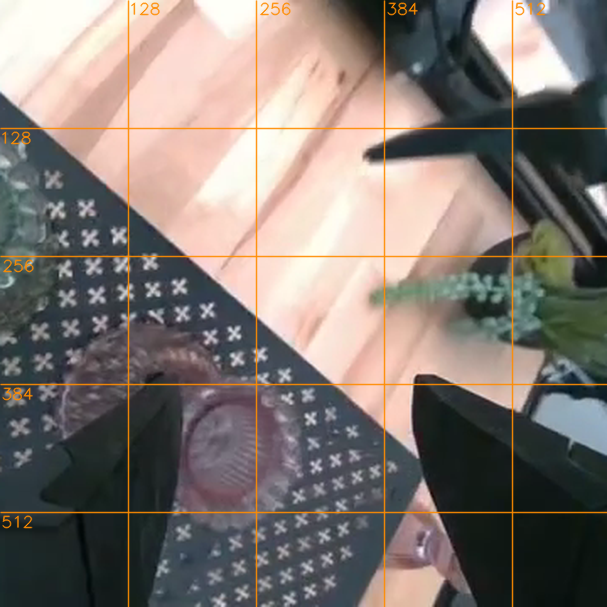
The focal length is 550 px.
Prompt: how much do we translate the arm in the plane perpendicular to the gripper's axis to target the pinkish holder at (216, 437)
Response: left: 0.8 in, then down: 1.0 in

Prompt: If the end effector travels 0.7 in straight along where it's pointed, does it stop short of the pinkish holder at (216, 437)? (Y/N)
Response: Y

